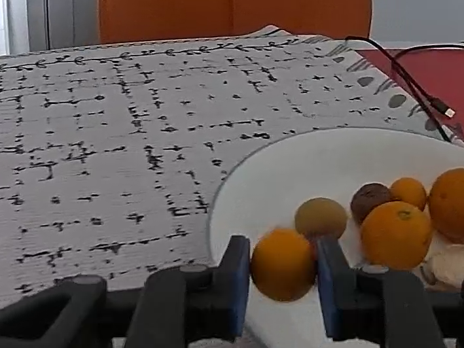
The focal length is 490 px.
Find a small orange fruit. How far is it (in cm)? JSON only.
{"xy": [397, 231], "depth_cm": 24.0}
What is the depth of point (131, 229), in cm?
25.8
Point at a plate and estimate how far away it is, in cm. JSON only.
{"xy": [324, 163], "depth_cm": 29.4}
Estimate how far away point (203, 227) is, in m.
0.270
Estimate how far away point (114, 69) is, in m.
0.428
